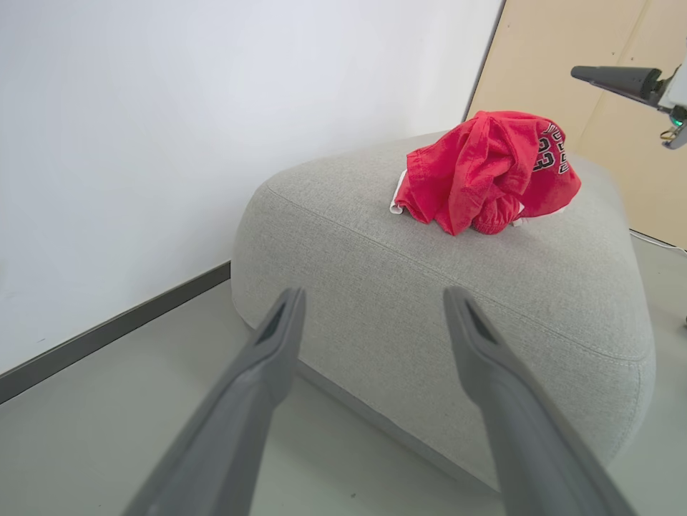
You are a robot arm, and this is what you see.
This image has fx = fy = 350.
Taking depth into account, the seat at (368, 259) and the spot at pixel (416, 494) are 35.9 centimetres apart.
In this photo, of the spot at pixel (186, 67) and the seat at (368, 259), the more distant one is the spot at pixel (186, 67).
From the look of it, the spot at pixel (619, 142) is 144.9 centimetres from the camera.
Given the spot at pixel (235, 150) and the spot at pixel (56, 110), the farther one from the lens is the spot at pixel (235, 150).
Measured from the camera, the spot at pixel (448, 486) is 50.8 centimetres away.
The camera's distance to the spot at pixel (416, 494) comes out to 49.6 centimetres.
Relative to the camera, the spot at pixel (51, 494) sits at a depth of 44.7 centimetres.
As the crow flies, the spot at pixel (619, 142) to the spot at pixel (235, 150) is 169.4 centimetres.
